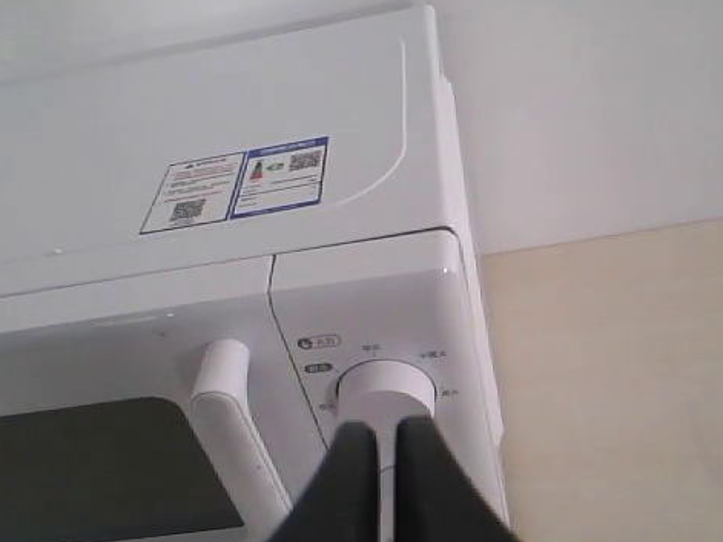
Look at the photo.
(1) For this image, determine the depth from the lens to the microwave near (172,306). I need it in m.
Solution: 0.329
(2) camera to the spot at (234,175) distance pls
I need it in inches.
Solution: 15.9
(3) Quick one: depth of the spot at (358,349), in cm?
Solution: 33.2
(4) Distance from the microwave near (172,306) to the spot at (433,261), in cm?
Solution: 11.4
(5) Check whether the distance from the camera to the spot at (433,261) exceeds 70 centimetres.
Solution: no
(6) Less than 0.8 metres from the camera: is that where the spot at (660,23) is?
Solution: yes
